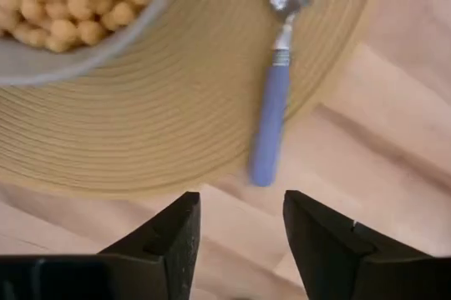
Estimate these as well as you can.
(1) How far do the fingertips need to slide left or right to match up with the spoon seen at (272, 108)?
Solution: Roughly 2.4 centimetres to the right.
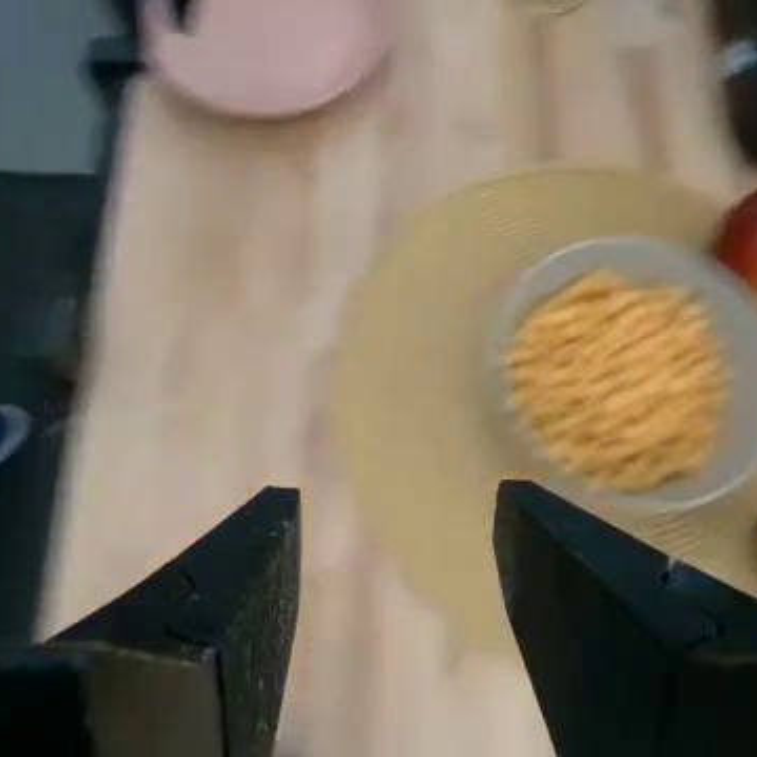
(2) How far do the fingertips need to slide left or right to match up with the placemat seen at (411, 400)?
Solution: Roughly 3.5 centimetres to the right.
